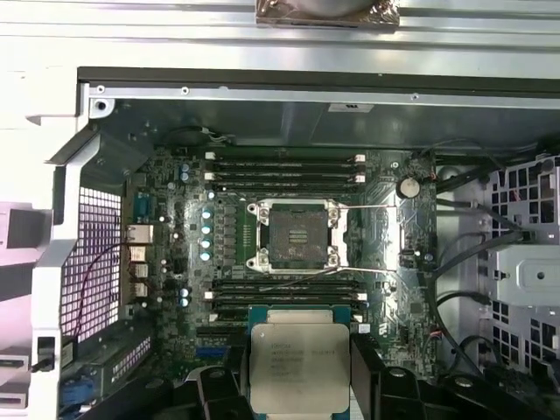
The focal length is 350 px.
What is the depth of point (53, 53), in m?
0.373
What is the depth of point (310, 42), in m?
0.383
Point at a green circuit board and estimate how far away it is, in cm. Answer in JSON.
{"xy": [193, 192], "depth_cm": 35.3}
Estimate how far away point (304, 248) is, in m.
0.350
